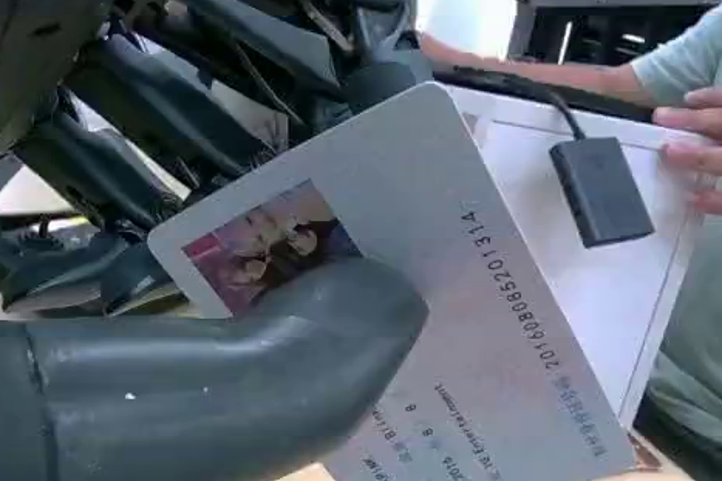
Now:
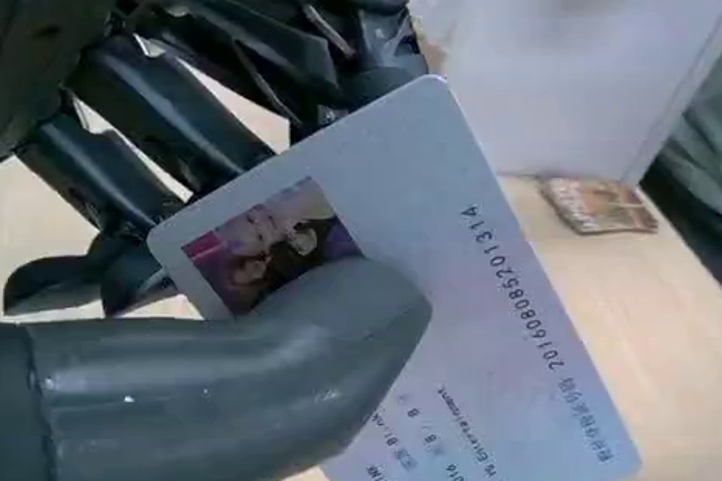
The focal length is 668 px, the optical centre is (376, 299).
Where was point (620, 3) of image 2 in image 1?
[588, 266]
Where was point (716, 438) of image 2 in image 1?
out of view
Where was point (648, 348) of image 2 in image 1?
out of view
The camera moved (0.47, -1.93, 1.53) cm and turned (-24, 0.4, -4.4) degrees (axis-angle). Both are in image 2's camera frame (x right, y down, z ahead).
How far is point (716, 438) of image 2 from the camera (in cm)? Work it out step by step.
In image 1: out of view, so can't triangulate
Estimated depth ≈ 36.5 cm
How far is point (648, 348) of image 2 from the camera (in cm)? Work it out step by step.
In image 1: out of view, so can't triangulate
Estimated depth ≈ 40.2 cm
